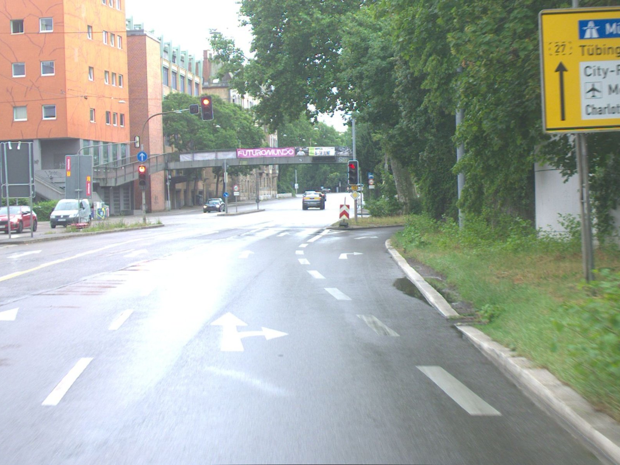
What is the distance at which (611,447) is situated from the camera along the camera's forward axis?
854 cm

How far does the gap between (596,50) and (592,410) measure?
7473mm

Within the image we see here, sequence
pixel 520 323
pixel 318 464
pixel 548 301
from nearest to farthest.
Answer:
pixel 318 464
pixel 520 323
pixel 548 301

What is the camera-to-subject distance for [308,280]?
86.1 ft

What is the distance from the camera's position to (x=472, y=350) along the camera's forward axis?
14361 millimetres

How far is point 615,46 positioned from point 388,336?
4465 mm

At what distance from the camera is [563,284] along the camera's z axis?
18509mm

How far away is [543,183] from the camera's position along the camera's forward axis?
128 feet

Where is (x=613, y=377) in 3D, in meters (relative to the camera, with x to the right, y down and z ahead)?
(2.20, 1.04, 9.61)

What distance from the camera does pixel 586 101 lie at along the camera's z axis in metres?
16.1

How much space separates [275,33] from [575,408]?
69.7 meters

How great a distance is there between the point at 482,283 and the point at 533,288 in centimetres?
325

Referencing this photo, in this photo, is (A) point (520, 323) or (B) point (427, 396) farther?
(A) point (520, 323)

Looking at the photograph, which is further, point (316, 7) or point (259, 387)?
point (316, 7)

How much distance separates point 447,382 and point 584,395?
71.8 inches

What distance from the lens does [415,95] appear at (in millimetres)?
44827

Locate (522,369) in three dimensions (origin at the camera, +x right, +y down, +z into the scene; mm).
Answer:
(1972, 1263, 12325)

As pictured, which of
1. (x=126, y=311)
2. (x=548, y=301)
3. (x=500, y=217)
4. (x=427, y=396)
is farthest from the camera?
(x=500, y=217)

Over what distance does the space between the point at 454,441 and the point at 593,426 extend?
979mm

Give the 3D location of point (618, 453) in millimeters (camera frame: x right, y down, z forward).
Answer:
(1922, 1366, 8263)

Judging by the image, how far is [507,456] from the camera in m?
8.38

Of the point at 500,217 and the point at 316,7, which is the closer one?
the point at 500,217

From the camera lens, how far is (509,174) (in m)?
37.4
